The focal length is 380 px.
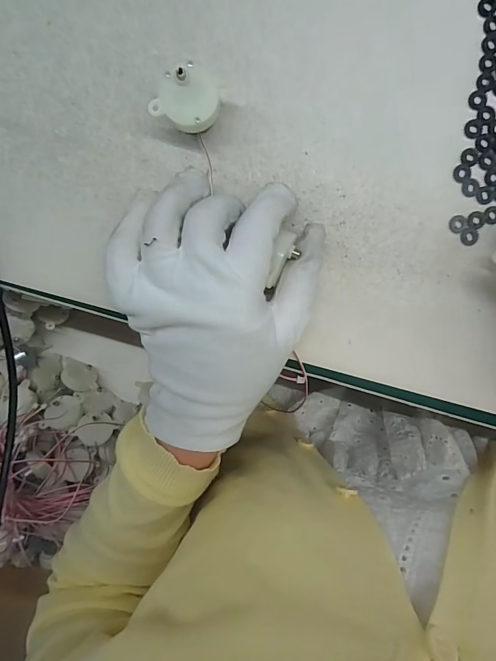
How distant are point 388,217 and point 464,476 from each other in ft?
0.564

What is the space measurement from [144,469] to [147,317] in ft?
0.326

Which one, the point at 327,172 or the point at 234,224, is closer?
the point at 234,224

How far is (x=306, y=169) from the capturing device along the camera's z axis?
23.3 centimetres

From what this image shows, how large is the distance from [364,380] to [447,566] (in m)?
0.107

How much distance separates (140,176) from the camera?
0.760ft

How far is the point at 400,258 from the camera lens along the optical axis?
0.239 m

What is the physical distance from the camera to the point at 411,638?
6.22 inches

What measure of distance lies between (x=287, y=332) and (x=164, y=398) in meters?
0.081

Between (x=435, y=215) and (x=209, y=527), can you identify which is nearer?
(x=209, y=527)

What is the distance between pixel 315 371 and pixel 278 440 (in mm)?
80

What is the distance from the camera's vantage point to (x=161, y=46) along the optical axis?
0.225 meters

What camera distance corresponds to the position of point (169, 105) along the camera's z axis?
205 mm

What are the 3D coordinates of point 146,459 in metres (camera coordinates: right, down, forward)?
(-0.063, 0.081, 0.240)

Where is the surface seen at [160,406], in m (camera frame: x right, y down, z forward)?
(-0.052, 0.045, 0.229)

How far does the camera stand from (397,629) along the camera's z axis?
6.34 inches

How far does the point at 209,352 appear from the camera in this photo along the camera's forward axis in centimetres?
20.3

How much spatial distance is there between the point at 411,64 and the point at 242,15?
102mm

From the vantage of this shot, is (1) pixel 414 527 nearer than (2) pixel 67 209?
Yes

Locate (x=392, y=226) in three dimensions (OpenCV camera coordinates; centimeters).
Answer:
(8.9, -6.4, 23.8)

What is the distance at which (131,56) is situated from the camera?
22.5cm
